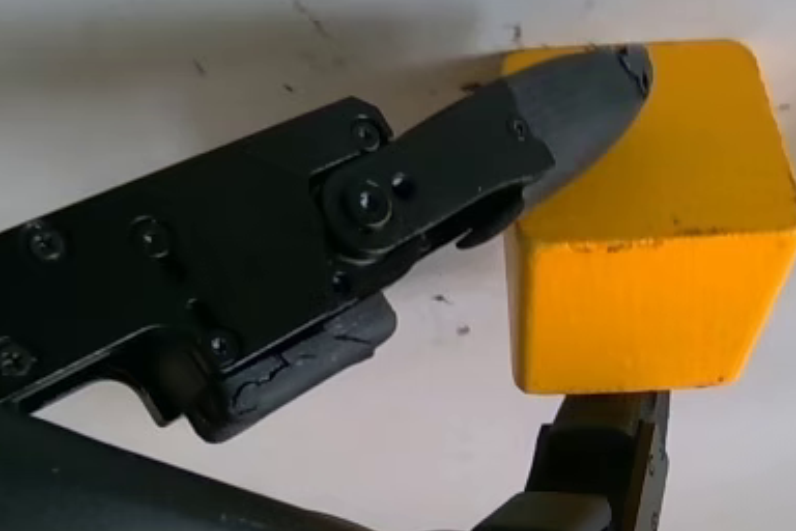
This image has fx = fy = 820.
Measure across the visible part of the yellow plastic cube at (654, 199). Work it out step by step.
True size ≈ 6.4 cm
Edge pixels: (649, 44), (662, 390)
Apparent size = √((662 − 649)² + (390 − 44)²) = 346 px
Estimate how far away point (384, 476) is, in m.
0.361
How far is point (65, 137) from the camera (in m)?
0.169
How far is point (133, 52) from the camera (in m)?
0.150
